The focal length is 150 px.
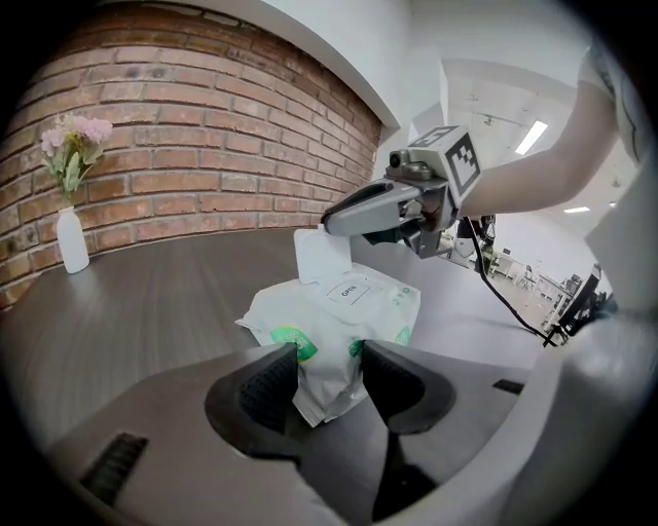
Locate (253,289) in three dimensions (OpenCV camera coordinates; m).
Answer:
(-0.109, 0.037, 0.207)

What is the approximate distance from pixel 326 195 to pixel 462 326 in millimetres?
701

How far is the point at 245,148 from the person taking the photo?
1.217 feet

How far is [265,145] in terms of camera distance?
1.348 feet

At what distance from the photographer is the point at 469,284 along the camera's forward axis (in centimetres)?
37.8

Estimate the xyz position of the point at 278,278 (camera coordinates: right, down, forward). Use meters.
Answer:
(-0.084, 0.026, 0.245)

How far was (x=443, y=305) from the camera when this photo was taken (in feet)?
0.845

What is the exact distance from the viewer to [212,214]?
382 millimetres

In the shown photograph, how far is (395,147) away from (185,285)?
1.155 m

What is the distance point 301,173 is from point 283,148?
120 millimetres

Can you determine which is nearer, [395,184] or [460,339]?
[395,184]

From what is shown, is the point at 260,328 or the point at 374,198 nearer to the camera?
the point at 260,328

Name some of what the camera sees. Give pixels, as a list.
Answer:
- white lid (312, 255)

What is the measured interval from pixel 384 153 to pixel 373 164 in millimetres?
100

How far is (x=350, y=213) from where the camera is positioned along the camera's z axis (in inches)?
5.38

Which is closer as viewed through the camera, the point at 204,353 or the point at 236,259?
the point at 204,353

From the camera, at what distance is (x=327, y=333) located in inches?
4.01

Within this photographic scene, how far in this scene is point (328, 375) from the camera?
85 millimetres
